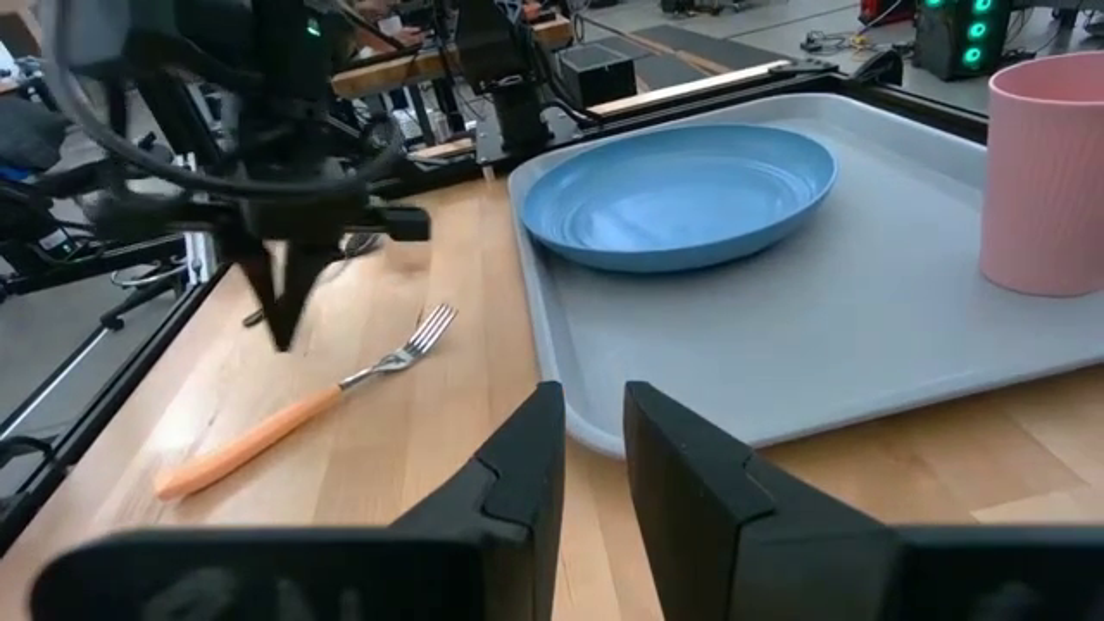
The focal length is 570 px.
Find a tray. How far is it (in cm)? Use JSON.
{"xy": [849, 328], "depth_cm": 32.1}
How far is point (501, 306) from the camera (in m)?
0.42
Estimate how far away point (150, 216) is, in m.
0.29
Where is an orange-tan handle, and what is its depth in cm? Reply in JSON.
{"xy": [204, 471], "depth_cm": 32.1}
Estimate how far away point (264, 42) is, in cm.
29.2
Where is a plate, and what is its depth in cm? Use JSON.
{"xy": [677, 199], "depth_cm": 50.0}
